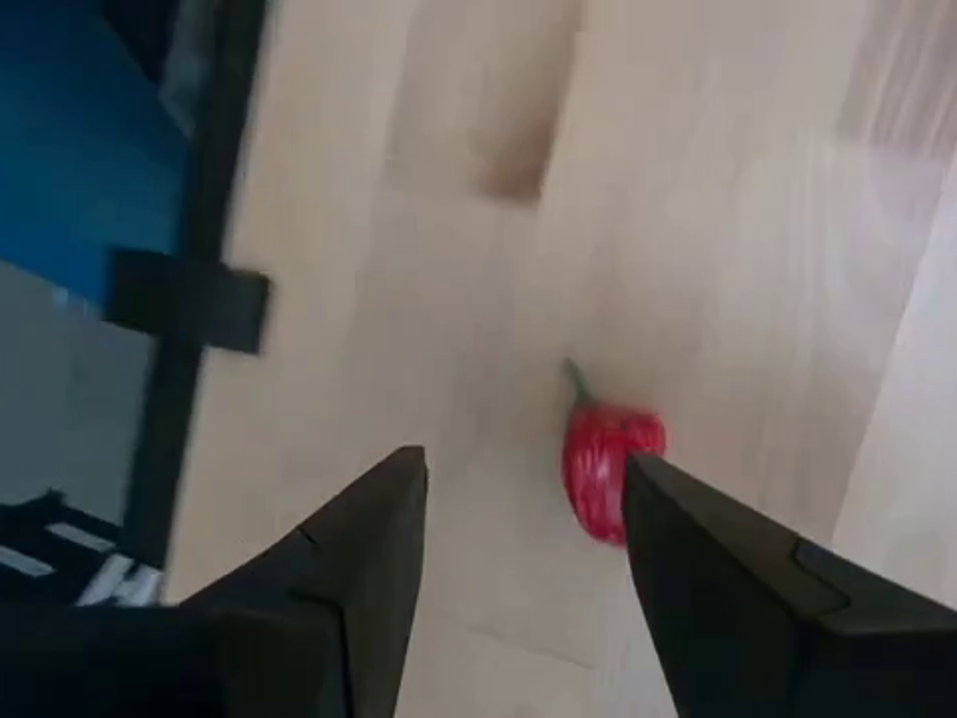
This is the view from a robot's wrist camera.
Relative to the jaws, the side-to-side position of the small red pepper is 2.3 cm to the right.
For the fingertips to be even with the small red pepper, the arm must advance 4.2 cm.
